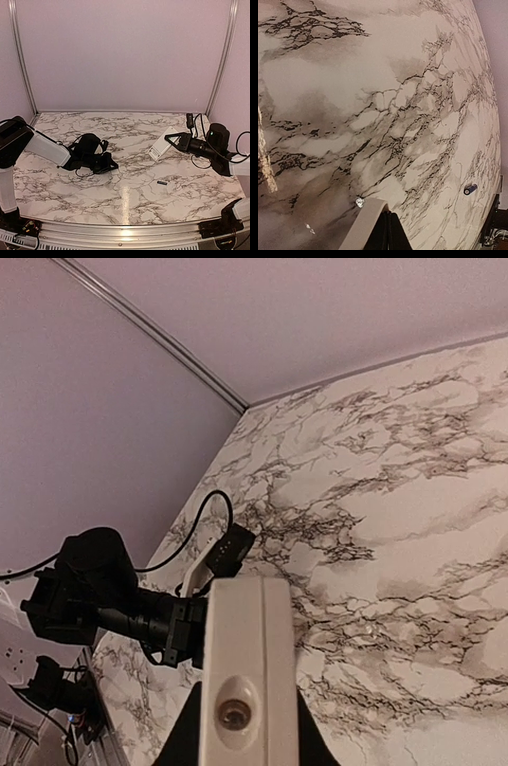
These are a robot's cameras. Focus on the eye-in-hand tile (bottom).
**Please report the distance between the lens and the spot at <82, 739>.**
around 52.3cm

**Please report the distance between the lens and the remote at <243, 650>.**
around 5.7cm

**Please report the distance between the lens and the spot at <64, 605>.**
around 34.1cm

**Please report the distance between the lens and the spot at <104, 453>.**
around 79.2cm

